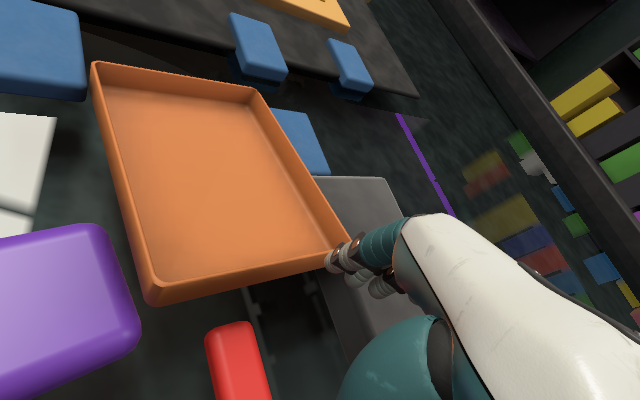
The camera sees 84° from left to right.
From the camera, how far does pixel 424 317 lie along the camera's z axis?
98 millimetres

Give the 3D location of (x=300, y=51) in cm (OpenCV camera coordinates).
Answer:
(-2.9, -22.2, 52.9)

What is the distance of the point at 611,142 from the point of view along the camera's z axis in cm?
260.7

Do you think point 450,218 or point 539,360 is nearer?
point 539,360

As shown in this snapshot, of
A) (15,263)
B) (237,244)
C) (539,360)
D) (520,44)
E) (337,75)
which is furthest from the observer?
(520,44)

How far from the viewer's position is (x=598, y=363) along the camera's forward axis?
6.3 centimetres

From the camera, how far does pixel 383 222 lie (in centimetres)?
37.3

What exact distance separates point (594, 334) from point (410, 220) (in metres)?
0.07

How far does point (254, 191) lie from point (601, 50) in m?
4.20

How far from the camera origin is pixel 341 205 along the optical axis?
350 millimetres

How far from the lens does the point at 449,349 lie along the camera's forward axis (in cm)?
8.7

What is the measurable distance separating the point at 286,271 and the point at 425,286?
16.9 cm

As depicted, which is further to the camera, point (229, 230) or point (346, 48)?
point (346, 48)

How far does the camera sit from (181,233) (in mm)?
253

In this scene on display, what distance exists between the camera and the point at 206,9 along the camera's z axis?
45.1 cm

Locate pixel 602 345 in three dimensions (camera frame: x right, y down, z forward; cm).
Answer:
(5.3, 2.7, 6.6)

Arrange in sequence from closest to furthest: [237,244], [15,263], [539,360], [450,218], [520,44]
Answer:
[539,360], [450,218], [15,263], [237,244], [520,44]

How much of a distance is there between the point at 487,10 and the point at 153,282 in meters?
3.57

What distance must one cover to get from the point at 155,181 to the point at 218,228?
0.06 meters

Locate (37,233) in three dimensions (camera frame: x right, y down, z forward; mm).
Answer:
(-167, 20, 209)

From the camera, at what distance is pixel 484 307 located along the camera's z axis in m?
0.08

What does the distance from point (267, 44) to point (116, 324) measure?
384mm

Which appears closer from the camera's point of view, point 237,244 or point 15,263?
point 15,263
